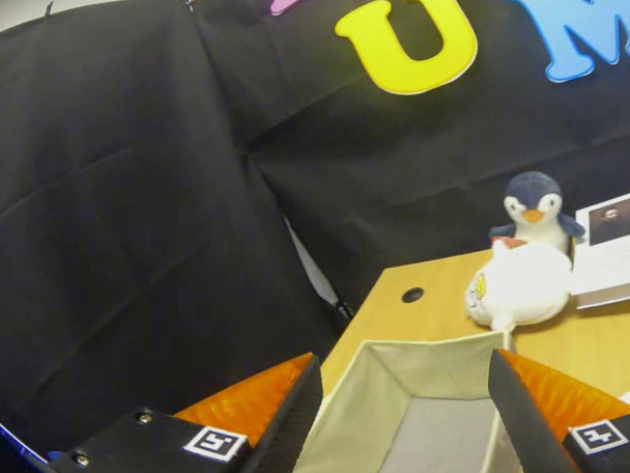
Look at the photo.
Taking depth into account, the box at column 409, row 441 and the point at column 381, row 344 are 7.2 inches apart.
The box at column 409, row 441 sits 14.7 inches from the camera.
Relative to the camera, the point at column 349, row 159 sits at a depth of 34.3 inches.
Looking at the point at column 381, row 344 and the point at column 408, row 258, the camera sits closer to the point at column 381, row 344.
Between the point at column 349, row 159 and the point at column 309, row 306, the distance is 20.7 inches.
The depth of the point at column 309, row 306 exceeds that of the point at column 486, row 280 by 22.9 inches.
Between the point at column 382, row 119 and the point at column 322, row 333, the one closer to the camera is the point at column 382, row 119.
